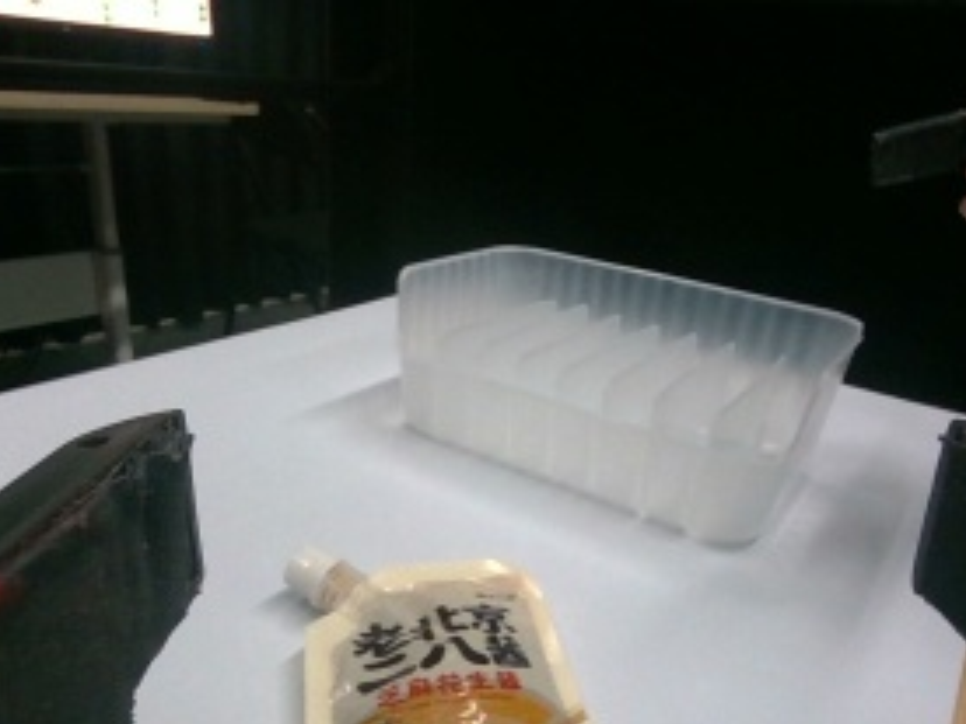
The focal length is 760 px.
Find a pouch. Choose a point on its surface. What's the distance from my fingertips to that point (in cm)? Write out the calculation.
Where the fingertips would meet: at (551, 470), depth ≈ 11.4 cm
Pouch: at (453, 718), depth ≈ 22.9 cm
Forward = object depth - fingertip depth = 22.9 - 11.4 = 11.5 cm
Right of the fingertips ≈ -2.0 cm
Down from the fingertips ≈ 8.3 cm
Straight-line distance = √(forward² + right² + down²) = √(11.5² + (-2.0)² + 8.3²) = 14.3 cm
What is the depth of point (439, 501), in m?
0.382
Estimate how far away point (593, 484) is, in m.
0.386
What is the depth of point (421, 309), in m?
0.449
